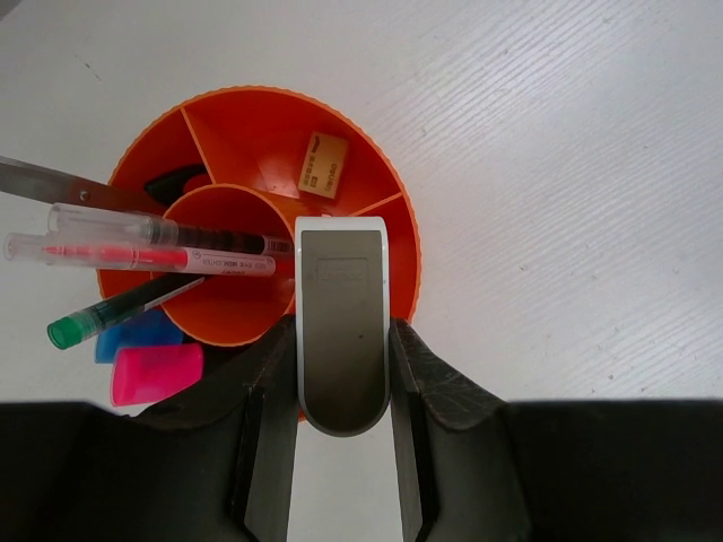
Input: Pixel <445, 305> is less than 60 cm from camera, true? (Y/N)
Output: Y
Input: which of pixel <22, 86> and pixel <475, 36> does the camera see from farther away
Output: Pixel <22, 86>
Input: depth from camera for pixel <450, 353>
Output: ~27.4 cm
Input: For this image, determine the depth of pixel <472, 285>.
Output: ~26.8 cm
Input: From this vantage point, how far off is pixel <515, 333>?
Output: ~26.8 cm
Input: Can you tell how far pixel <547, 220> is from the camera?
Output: ~25.9 cm
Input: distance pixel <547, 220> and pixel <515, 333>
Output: ~7.0 cm
